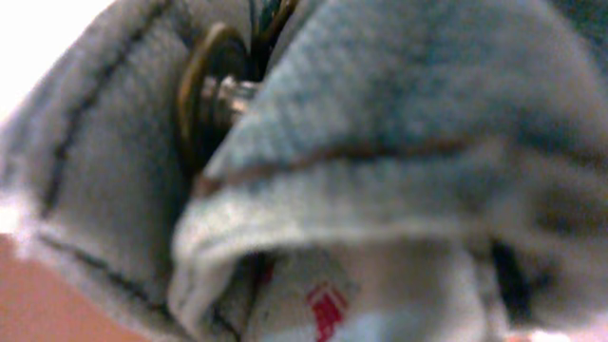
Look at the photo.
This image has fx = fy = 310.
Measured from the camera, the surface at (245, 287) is 7.4 centimetres away.
